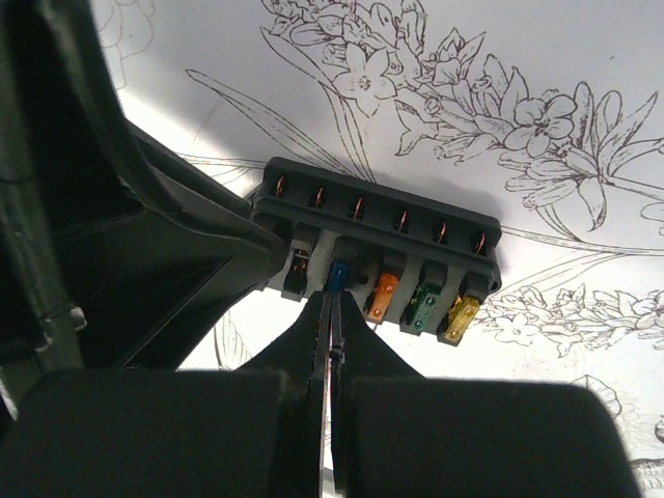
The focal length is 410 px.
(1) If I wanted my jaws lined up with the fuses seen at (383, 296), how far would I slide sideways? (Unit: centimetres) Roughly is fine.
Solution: Estimate: 2 centimetres to the right.
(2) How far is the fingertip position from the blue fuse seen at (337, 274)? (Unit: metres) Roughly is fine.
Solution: About 0.01 metres from the blue fuse seen at (337, 274).
